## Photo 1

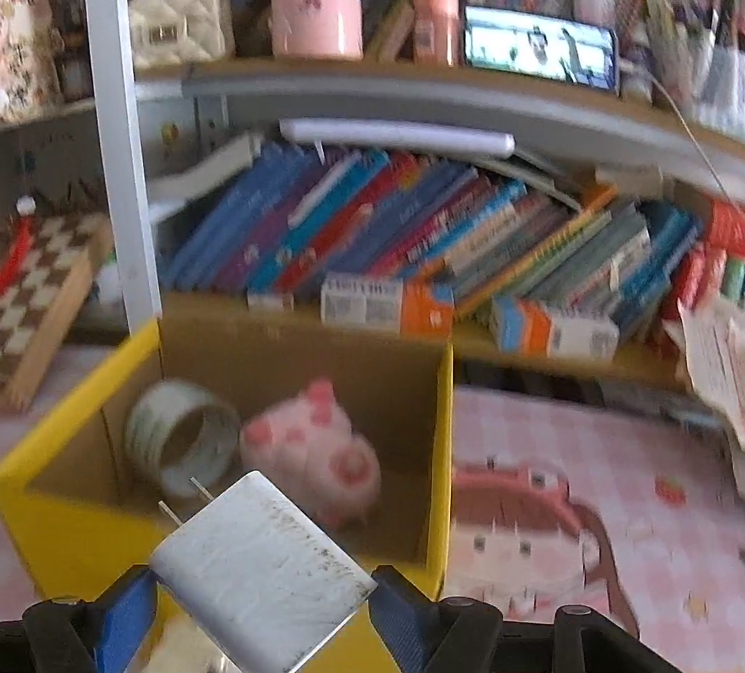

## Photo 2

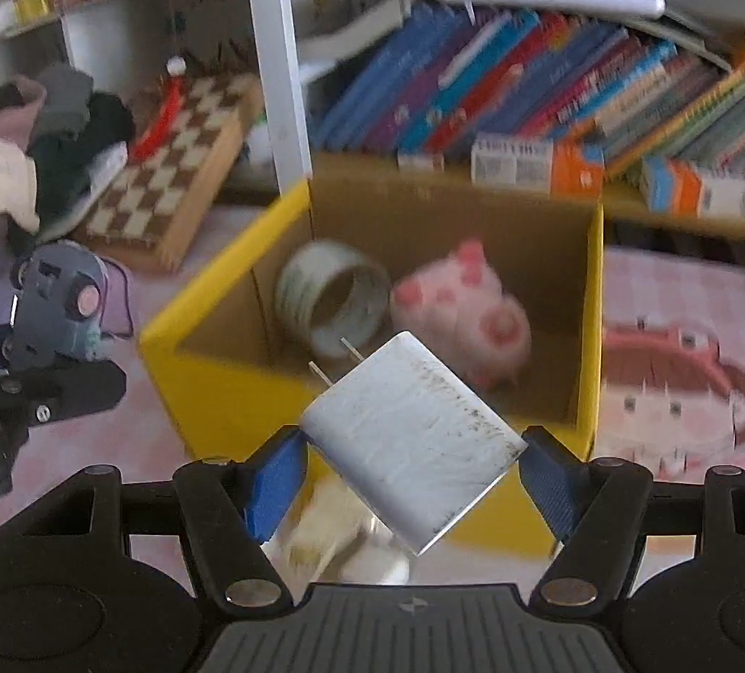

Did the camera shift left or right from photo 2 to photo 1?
Right.
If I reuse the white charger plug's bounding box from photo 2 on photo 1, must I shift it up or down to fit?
Down.
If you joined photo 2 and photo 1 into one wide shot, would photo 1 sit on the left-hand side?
No.
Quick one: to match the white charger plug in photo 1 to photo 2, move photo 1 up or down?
Up.
